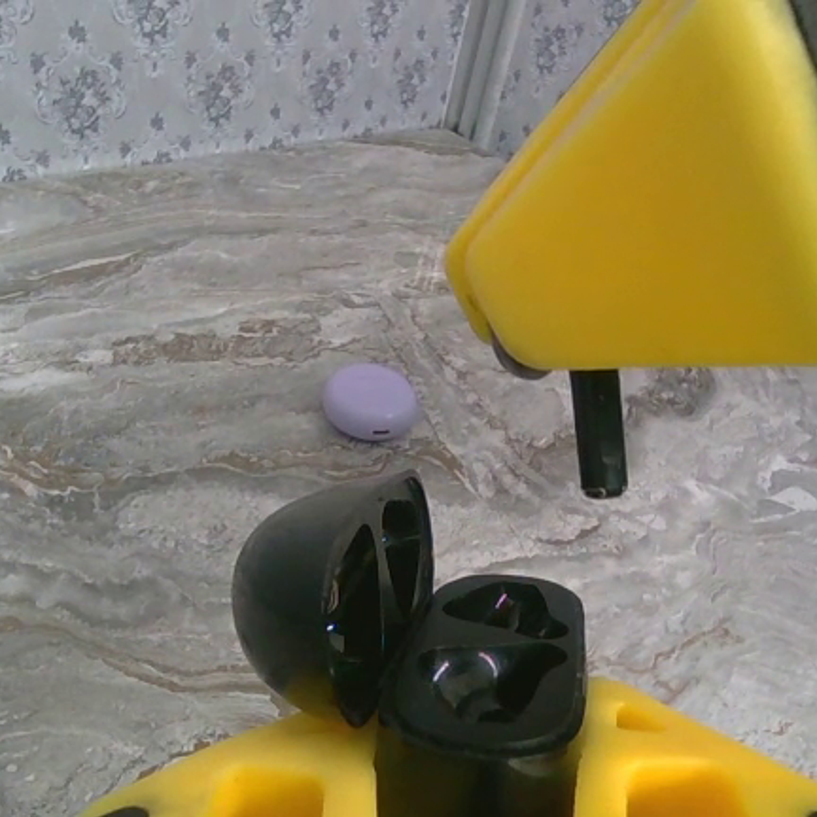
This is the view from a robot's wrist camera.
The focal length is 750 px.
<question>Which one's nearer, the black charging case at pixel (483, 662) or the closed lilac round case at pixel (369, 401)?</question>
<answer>The black charging case</answer>
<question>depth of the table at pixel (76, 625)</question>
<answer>Approx. 11 inches</answer>
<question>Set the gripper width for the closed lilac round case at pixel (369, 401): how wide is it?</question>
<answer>Approx. 2 inches</answer>
